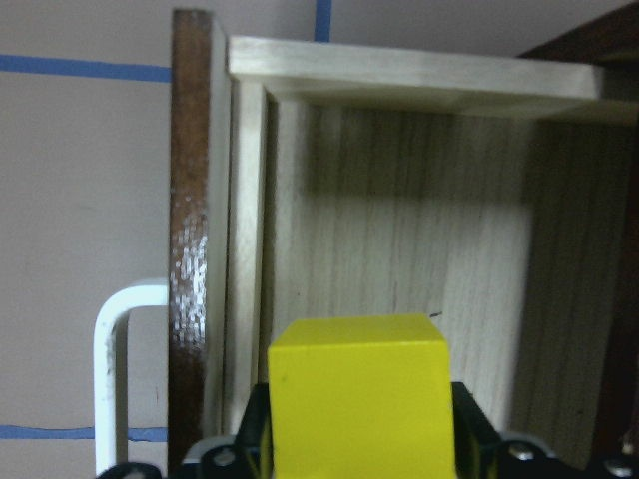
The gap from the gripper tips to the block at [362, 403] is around 3.7 cm.
